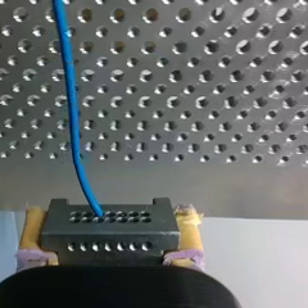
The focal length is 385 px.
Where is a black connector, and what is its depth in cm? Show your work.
Location: (109, 234)
Edge pixels: (41, 231), (177, 231)
Span in pixels = 177 - 41 = 136 px
Real span: about 3.9 cm
Distance = focal length * real span / span in pixels = 385 * 3.9 / 136 = 11.0 cm
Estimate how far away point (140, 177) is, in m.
0.319
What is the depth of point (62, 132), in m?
0.294
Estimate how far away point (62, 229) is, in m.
0.112
